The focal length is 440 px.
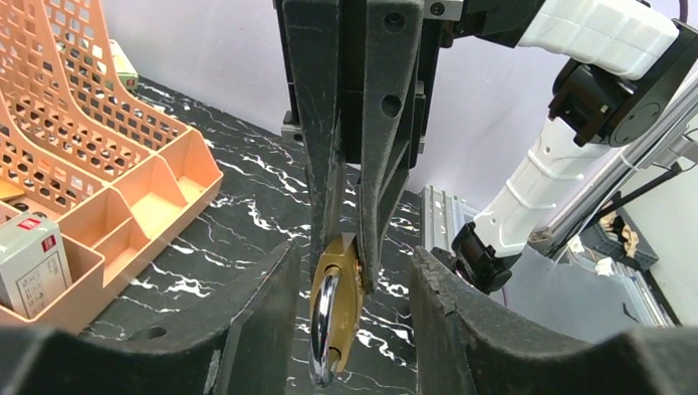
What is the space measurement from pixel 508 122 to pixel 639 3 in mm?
460

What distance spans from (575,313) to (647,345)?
88.9 cm

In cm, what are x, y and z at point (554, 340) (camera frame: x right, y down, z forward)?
(3.3, 2.3, 6.9)

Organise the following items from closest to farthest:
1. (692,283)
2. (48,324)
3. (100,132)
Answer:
(48,324) → (100,132) → (692,283)

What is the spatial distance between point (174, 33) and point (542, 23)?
68.6 centimetres

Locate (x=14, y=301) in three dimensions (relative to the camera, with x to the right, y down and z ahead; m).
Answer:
(-0.269, 0.083, 0.351)

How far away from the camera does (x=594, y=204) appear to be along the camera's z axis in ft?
2.77

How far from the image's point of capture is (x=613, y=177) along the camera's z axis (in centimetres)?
80.8

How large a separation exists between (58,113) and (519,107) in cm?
72.8

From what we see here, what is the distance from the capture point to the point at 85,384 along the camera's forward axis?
0.133ft

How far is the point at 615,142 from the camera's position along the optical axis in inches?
17.65

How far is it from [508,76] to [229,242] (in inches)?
21.75

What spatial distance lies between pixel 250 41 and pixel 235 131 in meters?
0.16

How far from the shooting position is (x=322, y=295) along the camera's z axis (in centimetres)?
15.5

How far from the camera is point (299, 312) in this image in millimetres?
562

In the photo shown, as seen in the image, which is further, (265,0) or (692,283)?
(692,283)

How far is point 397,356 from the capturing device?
22.47 inches

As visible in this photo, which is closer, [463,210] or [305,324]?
[305,324]

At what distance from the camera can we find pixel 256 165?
75.0cm

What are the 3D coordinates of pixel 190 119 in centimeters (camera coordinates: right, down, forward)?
(-28.1, -13.9, 77.4)

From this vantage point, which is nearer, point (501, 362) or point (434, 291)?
point (501, 362)

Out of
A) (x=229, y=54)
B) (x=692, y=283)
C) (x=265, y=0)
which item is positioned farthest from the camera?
(x=692, y=283)

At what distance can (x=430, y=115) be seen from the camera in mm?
829
